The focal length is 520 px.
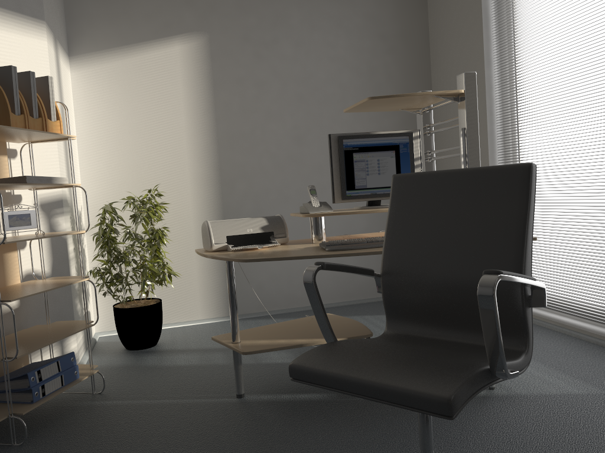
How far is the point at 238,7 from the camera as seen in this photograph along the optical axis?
4.23m

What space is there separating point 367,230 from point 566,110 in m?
1.88

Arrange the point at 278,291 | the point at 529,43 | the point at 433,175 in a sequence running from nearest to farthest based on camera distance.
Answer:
the point at 433,175 → the point at 529,43 → the point at 278,291

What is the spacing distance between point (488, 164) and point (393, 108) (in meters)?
1.30

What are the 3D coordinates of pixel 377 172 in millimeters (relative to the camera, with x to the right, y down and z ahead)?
(412, -296, 2865)

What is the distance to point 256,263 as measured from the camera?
4.36 meters

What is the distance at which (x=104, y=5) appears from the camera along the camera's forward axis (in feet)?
13.1

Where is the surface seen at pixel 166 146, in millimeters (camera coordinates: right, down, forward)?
(-1075, -632, 4136)

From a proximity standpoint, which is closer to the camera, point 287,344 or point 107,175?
point 287,344

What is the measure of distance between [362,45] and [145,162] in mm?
2082

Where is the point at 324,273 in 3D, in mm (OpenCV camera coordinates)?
(191, 405, 4517)

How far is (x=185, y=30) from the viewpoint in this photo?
163 inches

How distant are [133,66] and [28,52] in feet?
3.62

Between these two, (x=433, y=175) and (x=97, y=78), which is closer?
(x=433, y=175)

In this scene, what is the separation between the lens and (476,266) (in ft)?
5.21

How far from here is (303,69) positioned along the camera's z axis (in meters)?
4.39

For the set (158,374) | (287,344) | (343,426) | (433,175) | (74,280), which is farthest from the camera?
(158,374)

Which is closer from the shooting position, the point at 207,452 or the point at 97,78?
the point at 207,452

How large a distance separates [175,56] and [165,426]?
289cm

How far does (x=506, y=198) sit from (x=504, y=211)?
4 centimetres

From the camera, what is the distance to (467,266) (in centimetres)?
161

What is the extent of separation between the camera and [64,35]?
3803 mm

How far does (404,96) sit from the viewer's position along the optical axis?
8.82ft
